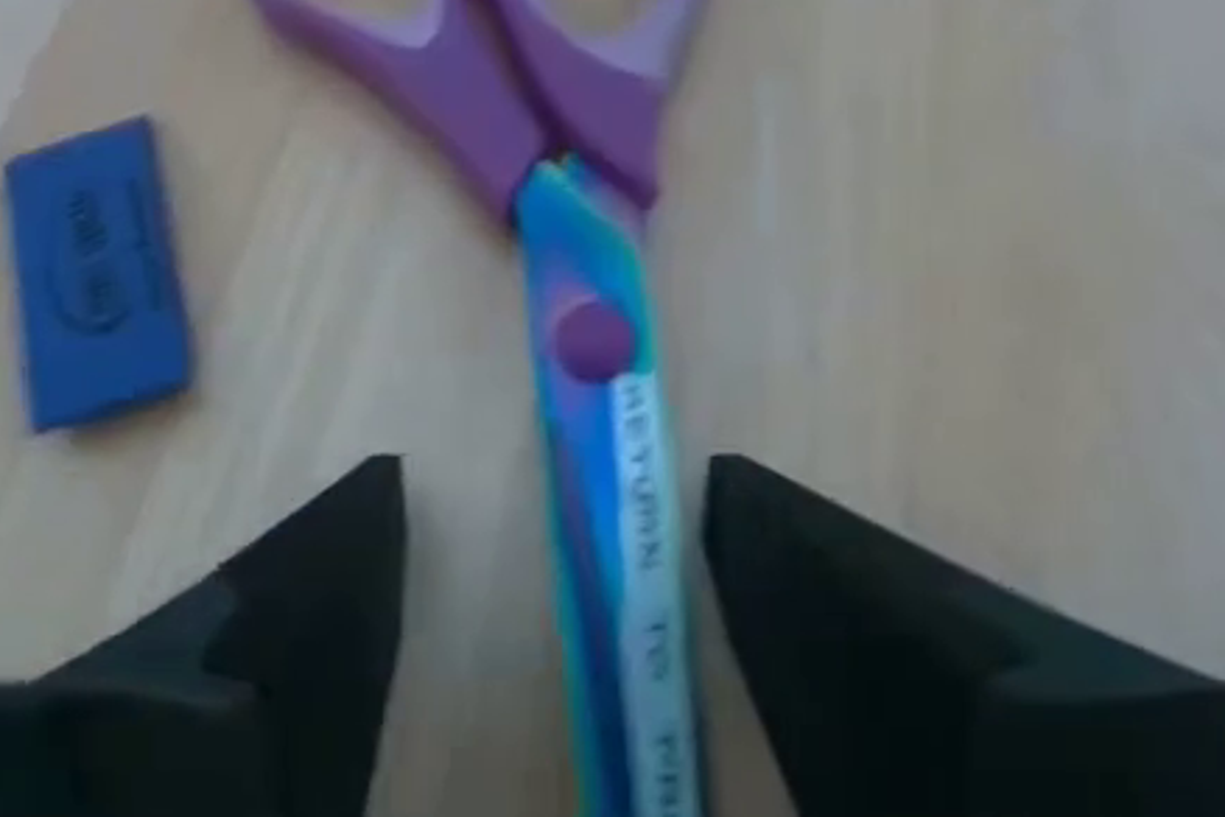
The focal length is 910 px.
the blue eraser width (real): 21 millimetres
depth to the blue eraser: 121 millimetres
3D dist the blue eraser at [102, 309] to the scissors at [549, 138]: 65 millimetres
